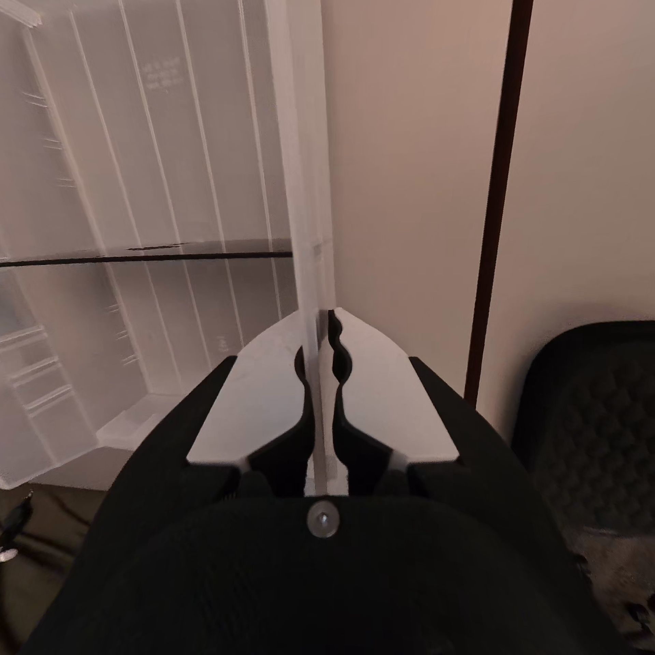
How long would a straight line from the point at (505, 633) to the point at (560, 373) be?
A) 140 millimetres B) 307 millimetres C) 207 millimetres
C
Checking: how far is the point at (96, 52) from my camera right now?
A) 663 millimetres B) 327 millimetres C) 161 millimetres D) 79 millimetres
C
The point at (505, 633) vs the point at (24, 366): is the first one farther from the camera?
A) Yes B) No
B
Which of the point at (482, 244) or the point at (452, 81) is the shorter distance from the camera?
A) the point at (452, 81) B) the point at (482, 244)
A
